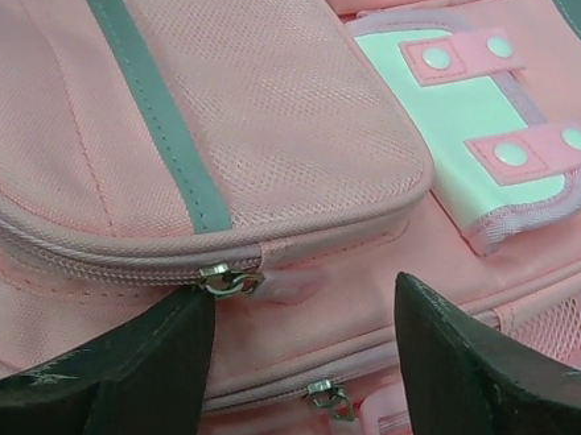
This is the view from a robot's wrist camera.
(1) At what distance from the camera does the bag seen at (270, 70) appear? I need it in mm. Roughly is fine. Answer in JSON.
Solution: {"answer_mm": 169}
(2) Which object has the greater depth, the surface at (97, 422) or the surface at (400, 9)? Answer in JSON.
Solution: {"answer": "surface at (400, 9)"}
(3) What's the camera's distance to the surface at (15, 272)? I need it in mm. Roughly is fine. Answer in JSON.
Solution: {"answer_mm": 134}
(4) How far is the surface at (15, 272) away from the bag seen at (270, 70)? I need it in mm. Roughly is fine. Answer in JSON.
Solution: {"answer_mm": 95}
